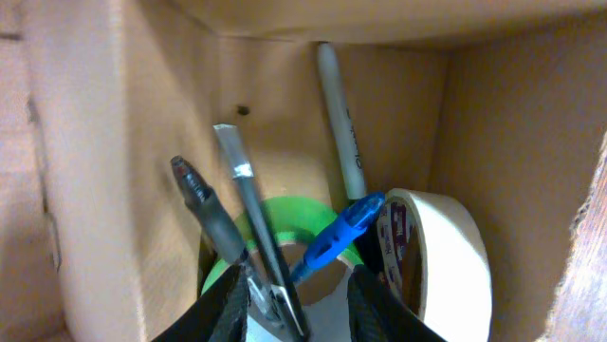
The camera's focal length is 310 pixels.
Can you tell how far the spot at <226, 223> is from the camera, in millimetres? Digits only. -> 122
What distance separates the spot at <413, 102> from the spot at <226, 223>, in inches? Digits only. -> 4.9
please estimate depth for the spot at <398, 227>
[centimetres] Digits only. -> 16.6
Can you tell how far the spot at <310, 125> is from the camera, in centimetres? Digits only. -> 17.8
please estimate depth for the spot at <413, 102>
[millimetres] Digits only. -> 176
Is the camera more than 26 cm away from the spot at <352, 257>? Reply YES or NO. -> NO
